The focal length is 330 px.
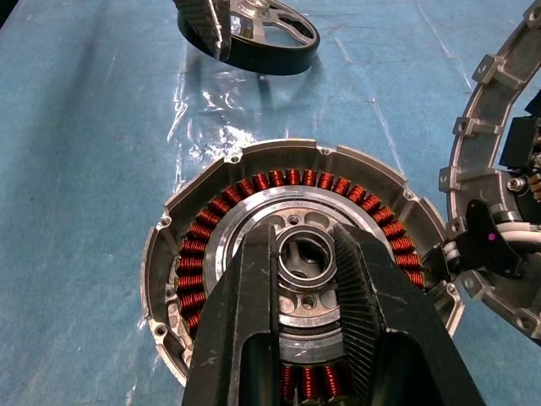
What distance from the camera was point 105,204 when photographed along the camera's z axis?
14.7 cm

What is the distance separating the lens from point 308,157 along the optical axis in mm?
129

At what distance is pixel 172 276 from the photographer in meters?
0.106

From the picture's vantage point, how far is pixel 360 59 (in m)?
0.214

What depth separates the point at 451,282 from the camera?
0.322ft

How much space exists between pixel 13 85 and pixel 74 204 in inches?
4.19

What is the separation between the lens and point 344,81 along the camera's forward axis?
0.201 m

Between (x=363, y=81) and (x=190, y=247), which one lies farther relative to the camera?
(x=363, y=81)

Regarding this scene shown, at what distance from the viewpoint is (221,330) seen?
62mm

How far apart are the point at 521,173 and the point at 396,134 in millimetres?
89

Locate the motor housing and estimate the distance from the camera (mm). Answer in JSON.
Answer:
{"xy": [254, 178], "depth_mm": 127}

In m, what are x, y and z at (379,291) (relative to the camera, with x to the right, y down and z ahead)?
(0.022, 0.017, 0.066)

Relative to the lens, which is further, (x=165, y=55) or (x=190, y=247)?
(x=165, y=55)

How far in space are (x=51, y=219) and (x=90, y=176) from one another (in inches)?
1.01

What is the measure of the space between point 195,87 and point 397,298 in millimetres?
171

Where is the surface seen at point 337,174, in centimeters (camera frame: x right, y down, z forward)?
(2.7, -1.2, 12.9)

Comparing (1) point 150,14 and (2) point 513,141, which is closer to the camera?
(2) point 513,141

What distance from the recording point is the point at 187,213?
115 mm
